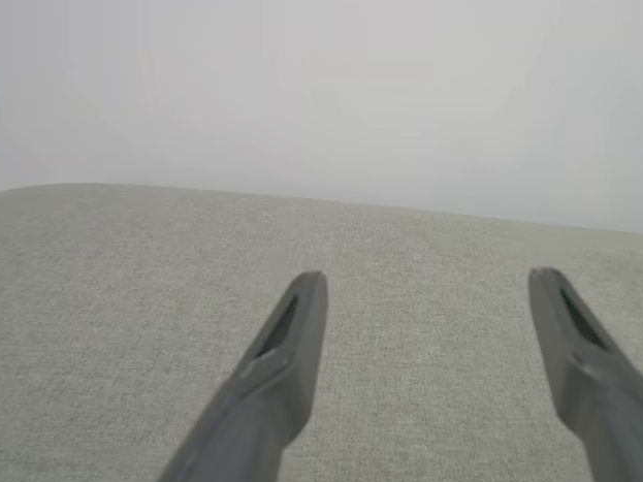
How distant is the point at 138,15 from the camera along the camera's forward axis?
573 mm

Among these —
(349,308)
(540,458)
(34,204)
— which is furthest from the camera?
(34,204)

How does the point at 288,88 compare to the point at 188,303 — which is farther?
the point at 288,88

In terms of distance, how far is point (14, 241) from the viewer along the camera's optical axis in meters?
0.439

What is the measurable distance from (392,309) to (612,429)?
0.277 metres

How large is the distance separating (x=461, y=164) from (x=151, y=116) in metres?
0.368

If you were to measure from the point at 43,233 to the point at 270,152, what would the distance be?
10.30 inches

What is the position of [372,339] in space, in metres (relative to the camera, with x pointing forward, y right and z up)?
(0.318, 0.031, -0.059)

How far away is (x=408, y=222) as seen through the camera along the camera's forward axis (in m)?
0.465

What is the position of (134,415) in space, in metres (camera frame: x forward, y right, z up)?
(0.281, -0.090, -0.085)

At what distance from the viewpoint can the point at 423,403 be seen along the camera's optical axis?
274 mm

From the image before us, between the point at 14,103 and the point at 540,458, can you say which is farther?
the point at 14,103

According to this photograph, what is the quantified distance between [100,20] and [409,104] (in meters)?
0.340

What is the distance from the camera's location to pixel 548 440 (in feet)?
0.822

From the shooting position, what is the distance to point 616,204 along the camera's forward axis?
62.5 centimetres

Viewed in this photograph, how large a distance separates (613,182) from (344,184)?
352 millimetres

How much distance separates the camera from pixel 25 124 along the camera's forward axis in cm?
65.0

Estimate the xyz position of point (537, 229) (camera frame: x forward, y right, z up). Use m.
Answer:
(0.461, 0.203, 0.010)

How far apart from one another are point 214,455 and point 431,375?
236mm

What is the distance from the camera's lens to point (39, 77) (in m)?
0.620

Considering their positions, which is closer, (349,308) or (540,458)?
(540,458)

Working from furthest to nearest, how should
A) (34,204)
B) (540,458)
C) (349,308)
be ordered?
(34,204), (349,308), (540,458)

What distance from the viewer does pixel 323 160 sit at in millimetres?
634
